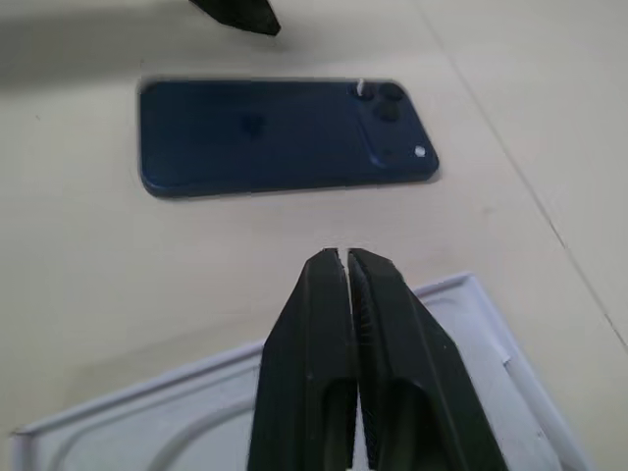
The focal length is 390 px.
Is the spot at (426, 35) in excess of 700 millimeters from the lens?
No
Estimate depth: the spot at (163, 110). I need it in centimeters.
I'd say 19.9 centimeters.
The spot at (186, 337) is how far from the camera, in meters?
The camera is 0.153 meters from the spot at (186, 337).
